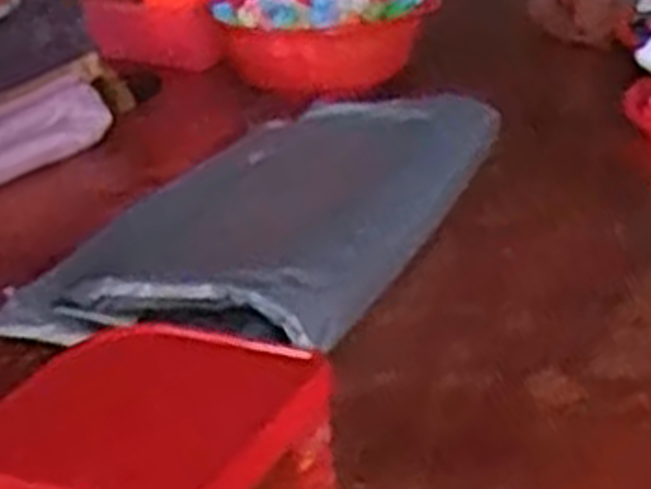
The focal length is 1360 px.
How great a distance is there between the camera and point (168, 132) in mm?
1353

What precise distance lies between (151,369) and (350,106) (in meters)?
0.582

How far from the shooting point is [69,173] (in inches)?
50.43

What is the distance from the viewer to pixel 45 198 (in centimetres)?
126.2

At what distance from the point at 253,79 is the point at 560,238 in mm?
477

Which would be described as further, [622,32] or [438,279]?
[622,32]

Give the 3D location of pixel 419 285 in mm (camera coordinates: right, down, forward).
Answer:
(69, 30, 995)

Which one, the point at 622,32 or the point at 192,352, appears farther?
the point at 622,32

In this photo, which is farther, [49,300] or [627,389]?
[49,300]

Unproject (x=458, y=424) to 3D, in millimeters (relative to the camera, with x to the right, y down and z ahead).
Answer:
(80, 108, 816)

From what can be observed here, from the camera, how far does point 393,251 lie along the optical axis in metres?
1.090

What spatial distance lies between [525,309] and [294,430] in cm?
30.8

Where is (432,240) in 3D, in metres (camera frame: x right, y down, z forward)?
(0.083, -0.003, 1.059)

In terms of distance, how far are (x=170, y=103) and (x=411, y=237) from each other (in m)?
0.411

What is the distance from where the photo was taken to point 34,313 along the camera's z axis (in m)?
0.922

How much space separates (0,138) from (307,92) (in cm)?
30.3

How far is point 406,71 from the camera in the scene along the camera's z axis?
129.7cm

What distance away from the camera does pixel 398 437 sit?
808 millimetres

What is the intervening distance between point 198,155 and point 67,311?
0.433 m

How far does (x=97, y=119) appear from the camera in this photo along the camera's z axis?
4.274ft

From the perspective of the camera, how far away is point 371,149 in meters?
1.165

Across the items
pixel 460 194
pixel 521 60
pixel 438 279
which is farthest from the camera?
pixel 521 60

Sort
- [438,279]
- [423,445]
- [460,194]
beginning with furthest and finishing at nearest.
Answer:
[460,194] > [438,279] > [423,445]
